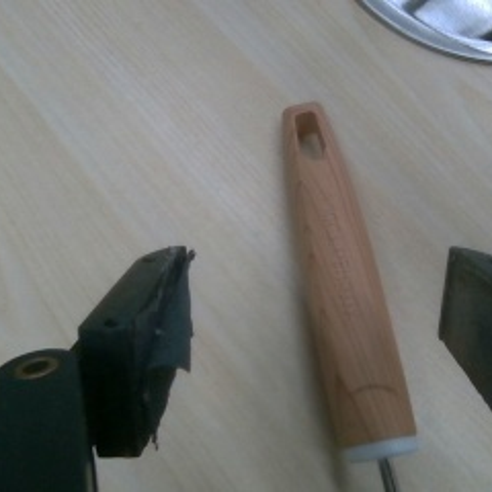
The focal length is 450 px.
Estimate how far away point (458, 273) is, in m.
0.095
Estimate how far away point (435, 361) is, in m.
0.153
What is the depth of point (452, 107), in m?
0.187
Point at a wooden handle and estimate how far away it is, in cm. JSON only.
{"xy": [343, 298], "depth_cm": 13.5}
